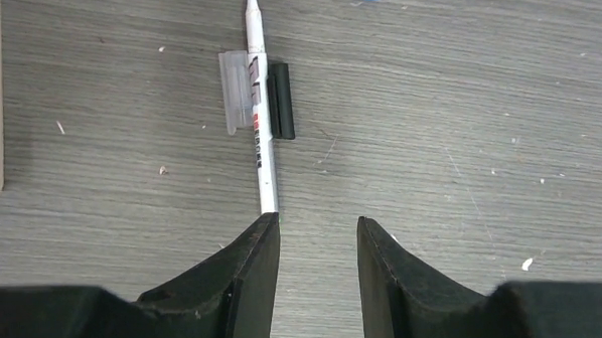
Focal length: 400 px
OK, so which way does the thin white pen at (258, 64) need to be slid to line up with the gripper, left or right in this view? right
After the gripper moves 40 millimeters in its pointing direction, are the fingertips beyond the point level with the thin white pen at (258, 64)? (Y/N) N
